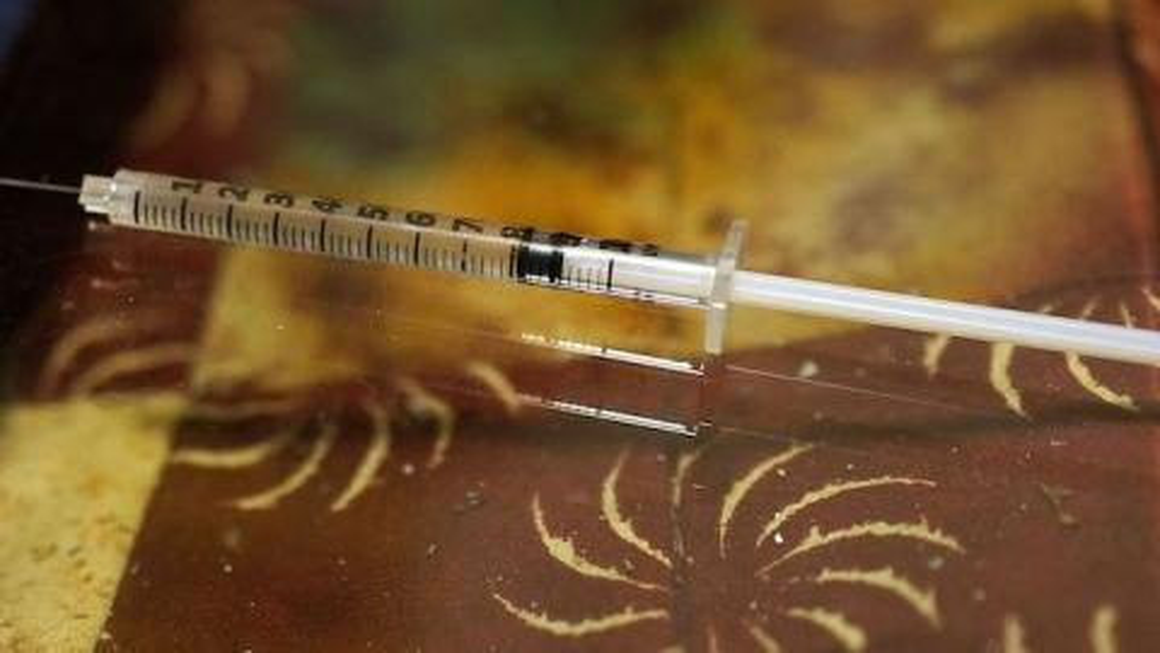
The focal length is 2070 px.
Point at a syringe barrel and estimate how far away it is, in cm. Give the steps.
Location: (399, 238)
Opposite edges: (80, 194), (709, 281)
Apparent size = √((709 - 80)² + (281 - 194)²) = 635 px
Physical size ≈ 7.4 cm
Distance = focal length × physical size / apparent size = 2070 × 7.4 / 635 = 24.1 cm
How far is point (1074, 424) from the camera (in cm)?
23.1
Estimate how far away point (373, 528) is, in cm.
22.7
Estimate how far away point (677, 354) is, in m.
0.241
